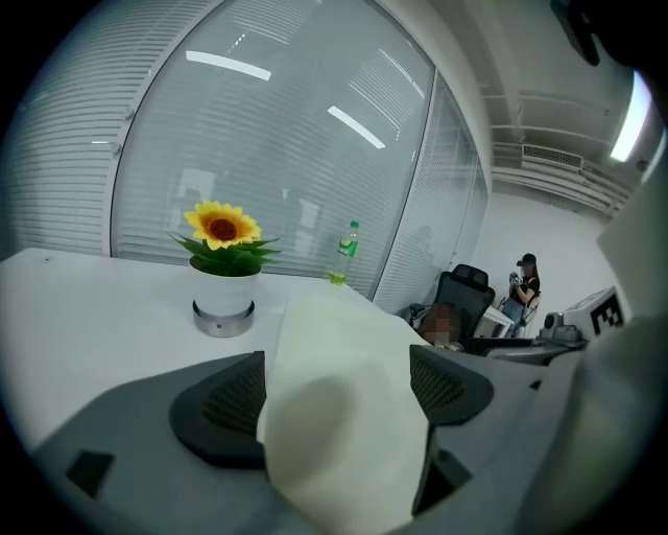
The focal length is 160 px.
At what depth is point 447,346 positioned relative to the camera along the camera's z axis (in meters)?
0.896

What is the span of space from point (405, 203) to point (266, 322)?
0.804 m

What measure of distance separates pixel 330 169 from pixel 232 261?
1.540 feet

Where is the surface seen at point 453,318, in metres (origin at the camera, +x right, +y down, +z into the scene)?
(0.904, 0.371, 1.022)

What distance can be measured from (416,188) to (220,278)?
95.1 centimetres

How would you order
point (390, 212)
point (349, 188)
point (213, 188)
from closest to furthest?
point (213, 188) → point (349, 188) → point (390, 212)

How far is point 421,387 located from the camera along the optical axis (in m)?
0.067

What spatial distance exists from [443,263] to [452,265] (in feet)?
1.025

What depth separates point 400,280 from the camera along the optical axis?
96.8 centimetres

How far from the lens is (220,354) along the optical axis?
176mm

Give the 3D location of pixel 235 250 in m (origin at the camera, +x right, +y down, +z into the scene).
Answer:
(-0.121, -0.024, 0.171)

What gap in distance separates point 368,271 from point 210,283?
702 millimetres

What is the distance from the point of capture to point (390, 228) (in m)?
0.764

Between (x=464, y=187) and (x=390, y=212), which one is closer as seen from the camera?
(x=390, y=212)

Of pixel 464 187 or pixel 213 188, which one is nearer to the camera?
pixel 213 188

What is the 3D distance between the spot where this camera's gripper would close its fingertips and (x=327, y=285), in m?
0.457

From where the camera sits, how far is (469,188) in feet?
3.924

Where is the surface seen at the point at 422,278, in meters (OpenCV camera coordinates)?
(0.676, 0.067, 1.145)

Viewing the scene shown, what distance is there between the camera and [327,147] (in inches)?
17.98

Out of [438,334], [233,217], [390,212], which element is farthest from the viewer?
[438,334]

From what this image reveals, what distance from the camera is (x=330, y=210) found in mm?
556

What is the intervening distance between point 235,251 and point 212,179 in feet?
1.087

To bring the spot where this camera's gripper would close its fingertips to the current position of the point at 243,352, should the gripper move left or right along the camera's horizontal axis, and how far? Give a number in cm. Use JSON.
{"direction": "left", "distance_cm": 14.3}

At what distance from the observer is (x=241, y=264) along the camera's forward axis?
207 millimetres

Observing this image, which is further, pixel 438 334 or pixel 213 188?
pixel 438 334

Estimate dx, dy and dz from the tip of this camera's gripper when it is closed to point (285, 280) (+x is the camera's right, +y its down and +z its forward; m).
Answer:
(-0.166, -0.020, 0.371)

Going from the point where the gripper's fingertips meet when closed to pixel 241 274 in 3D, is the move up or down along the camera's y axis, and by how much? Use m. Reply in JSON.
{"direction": "up", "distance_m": 0.047}
